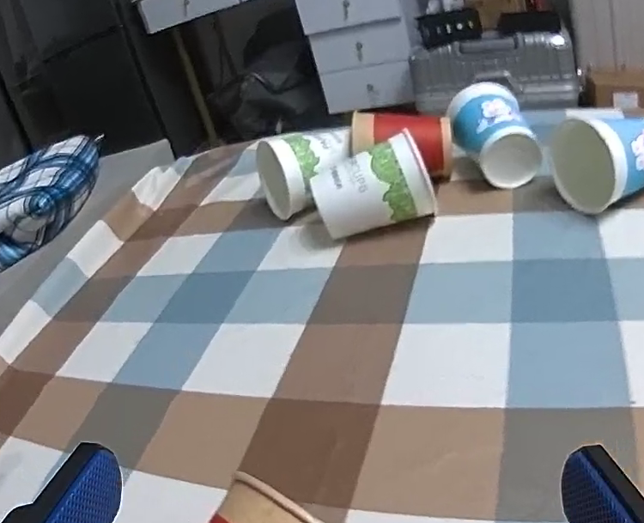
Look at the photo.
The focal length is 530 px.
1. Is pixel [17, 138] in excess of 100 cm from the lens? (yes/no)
yes
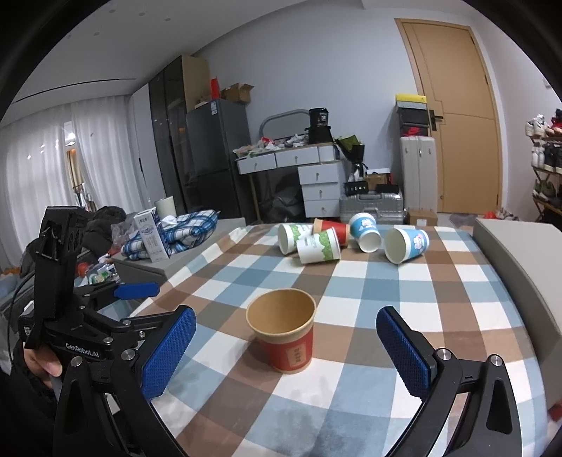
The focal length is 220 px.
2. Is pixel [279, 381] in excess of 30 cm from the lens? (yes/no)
no
